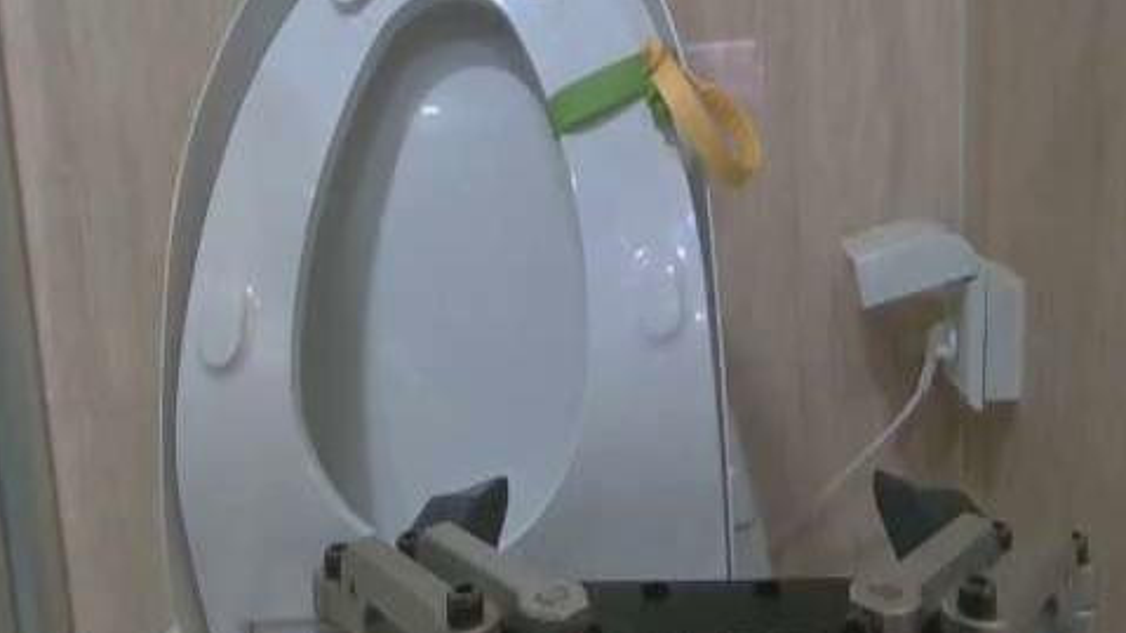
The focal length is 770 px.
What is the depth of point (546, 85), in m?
0.542
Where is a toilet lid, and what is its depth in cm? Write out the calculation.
Position in the image: (431, 295)
Opposite edges: (171, 265), (703, 223)
Apparent size = √((703 − 171)² + (265 − 223)²) = 534 px
Actual size ≈ 38.5 cm
Depth = focal length × actual size / apparent size = 770 × 38.5 / 534 = 55.5 cm
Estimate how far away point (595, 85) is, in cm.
53.3
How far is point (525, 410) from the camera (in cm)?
58.0
